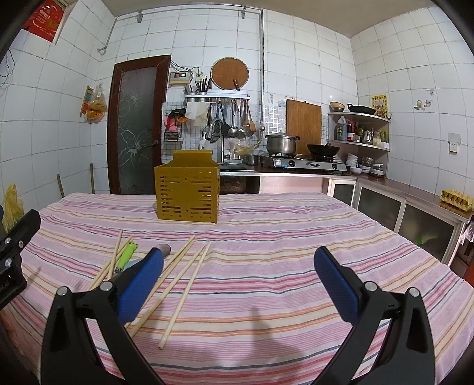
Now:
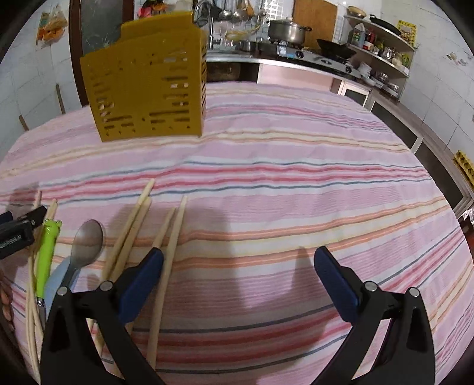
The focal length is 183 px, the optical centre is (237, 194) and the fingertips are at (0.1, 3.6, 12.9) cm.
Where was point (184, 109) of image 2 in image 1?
[208, 208]
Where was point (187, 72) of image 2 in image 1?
[211, 189]
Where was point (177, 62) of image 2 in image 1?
[206, 183]
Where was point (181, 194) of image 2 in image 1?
[208, 241]
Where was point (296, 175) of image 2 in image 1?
[263, 236]
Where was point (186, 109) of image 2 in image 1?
[209, 208]
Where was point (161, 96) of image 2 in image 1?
[197, 199]
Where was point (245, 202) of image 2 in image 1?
[236, 245]
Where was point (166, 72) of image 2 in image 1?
[201, 187]
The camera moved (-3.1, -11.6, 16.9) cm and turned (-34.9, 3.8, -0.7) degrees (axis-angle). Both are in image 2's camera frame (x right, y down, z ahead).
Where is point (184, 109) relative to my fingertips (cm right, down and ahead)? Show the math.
In image 1: (208, 208)
Lens distortion: too large to triangulate
Depth ≈ 18.6 cm
Right of the camera ≈ -6.1 cm
Down from the camera ≈ -9.6 cm
Offset = (right, down, depth) - fingertips = (-6.1, -9.6, 18.6) - (0.1, 3.6, 12.9) = (-6.2, -13.2, 5.7) cm
Between the fingers? no
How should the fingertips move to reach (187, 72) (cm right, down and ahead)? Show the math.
In image 1: (211, 189)
Lens distortion: too large to triangulate
Depth ≈ 15.3 cm
Right of the camera ≈ -5.2 cm
Down from the camera ≈ -12.5 cm
Offset = (right, down, depth) - fingertips = (-5.2, -12.5, 15.3) - (0.1, 3.6, 12.9) = (-5.3, -16.1, 2.4) cm
Between the fingers? no
